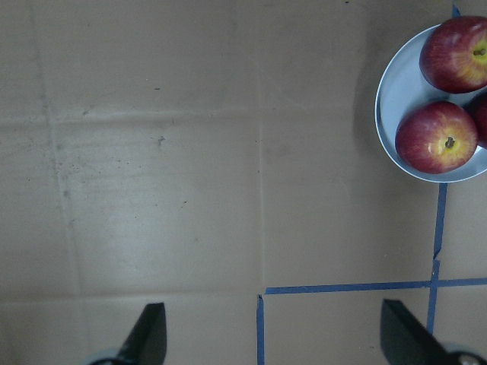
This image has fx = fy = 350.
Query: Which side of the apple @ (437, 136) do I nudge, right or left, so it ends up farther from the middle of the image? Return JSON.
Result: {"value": "left"}
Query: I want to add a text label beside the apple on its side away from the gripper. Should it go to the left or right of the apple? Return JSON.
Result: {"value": "right"}
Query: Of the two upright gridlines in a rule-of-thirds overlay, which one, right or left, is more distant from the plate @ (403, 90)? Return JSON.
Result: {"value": "left"}
